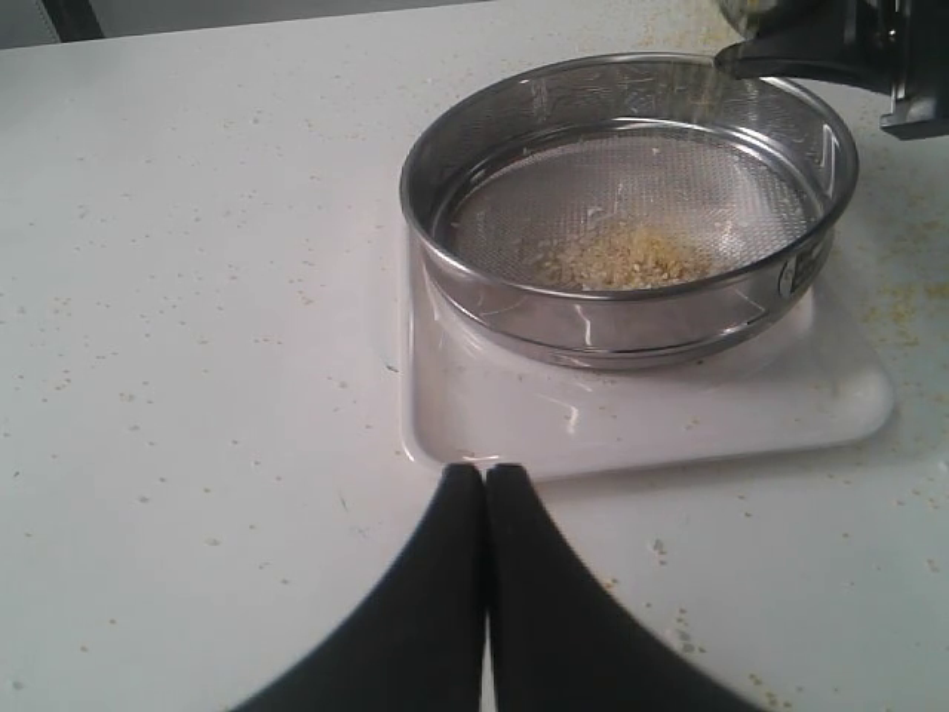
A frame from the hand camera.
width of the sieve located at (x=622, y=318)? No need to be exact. 19 cm.
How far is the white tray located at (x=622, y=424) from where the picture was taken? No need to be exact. 30 cm.
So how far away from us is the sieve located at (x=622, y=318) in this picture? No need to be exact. 28 cm.
